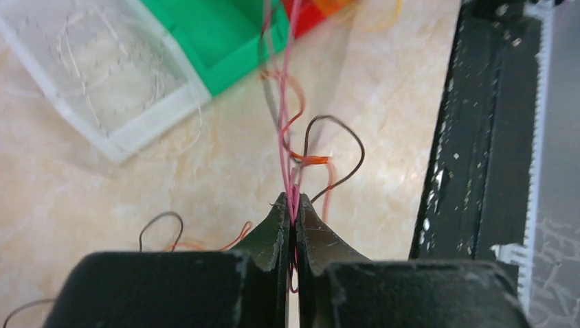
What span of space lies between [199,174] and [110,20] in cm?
21.4

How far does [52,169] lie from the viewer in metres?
0.320

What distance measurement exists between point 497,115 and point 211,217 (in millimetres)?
372

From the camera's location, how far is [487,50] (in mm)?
399

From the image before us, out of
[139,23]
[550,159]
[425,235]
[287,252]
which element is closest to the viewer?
[287,252]

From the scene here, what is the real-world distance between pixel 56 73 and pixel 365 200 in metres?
0.346

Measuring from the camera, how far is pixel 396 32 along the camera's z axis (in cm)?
40.0

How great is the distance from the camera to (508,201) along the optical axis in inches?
13.43

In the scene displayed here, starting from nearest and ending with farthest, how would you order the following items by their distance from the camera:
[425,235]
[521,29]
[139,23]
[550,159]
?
[139,23], [425,235], [550,159], [521,29]

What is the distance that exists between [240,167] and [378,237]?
172 millimetres

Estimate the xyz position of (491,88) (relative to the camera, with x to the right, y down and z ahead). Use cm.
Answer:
(26.5, -9.9, 38.3)

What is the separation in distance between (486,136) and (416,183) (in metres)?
0.114

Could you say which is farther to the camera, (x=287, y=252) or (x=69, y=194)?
(x=69, y=194)

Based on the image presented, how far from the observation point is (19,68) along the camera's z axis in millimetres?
349

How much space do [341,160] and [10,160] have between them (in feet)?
1.184

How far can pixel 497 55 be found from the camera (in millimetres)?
397

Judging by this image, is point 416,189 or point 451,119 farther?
point 451,119

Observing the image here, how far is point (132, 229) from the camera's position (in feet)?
1.016

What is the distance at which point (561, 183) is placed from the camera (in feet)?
1.155

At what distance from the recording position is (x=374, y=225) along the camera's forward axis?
0.329 m

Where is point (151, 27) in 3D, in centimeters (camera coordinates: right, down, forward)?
(-13.5, -13.3, 28.8)

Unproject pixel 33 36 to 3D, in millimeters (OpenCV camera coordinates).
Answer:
(-259, -129, 300)

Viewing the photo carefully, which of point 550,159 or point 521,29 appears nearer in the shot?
point 550,159
